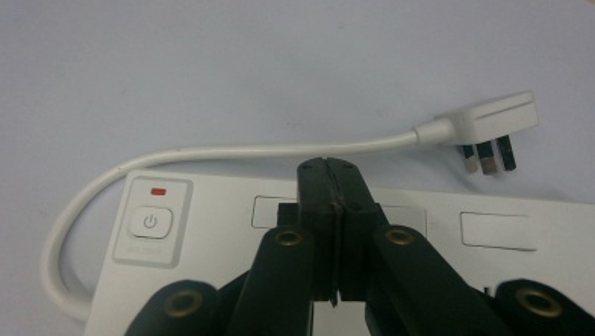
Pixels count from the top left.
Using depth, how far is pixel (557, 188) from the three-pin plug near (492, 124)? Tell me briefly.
As the crow flies, pixel (557, 188) to the three-pin plug near (492, 124) is 2.3 inches.
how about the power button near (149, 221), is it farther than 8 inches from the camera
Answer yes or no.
no
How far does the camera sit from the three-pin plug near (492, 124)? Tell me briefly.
The estimated depth of the three-pin plug near (492, 124) from the camera is 5.6 inches.
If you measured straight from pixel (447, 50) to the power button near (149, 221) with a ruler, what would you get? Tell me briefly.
Between pixel (447, 50) and the power button near (149, 221), the distance is 7.5 inches.
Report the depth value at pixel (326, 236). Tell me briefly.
Relative to the camera, pixel (326, 236) sits at a depth of 3.1 inches.
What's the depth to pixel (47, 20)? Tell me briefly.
The camera is separated from pixel (47, 20) by 8.7 inches.
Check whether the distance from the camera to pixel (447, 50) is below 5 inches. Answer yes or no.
no
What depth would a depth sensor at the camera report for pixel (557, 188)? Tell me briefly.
The range from the camera to pixel (557, 188) is 6.5 inches.
